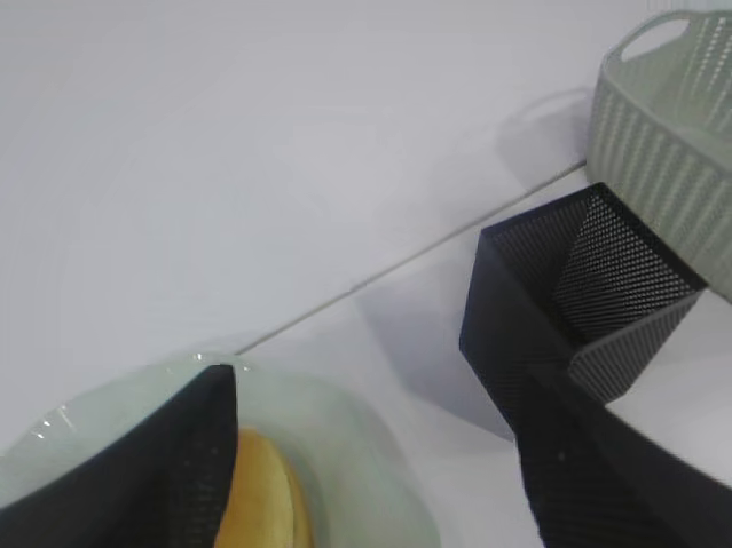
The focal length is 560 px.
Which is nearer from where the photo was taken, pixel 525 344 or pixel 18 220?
pixel 525 344

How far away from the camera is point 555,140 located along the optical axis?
0.458 metres

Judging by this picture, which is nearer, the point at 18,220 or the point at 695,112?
the point at 18,220

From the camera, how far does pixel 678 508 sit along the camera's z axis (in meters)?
0.069

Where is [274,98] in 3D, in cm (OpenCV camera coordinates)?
(-8.2, -15.6, 49.8)

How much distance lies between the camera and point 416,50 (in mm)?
538

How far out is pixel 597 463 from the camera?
0.084 meters

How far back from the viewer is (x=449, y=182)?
43.3 centimetres

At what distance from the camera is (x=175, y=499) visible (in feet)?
0.289

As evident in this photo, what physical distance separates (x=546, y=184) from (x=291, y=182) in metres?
0.197

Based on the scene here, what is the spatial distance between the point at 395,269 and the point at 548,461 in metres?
0.285

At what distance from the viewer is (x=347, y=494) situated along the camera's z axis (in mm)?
265

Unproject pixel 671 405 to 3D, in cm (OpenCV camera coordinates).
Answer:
(17.3, 7.4, 32.4)

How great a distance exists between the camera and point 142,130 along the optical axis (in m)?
0.476

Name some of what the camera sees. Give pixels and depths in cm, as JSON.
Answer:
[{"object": "plate", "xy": [378, 481], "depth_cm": 26.8}]

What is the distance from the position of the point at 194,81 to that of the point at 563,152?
1.089 feet

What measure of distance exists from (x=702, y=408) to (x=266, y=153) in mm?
349

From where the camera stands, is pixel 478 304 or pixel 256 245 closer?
pixel 478 304
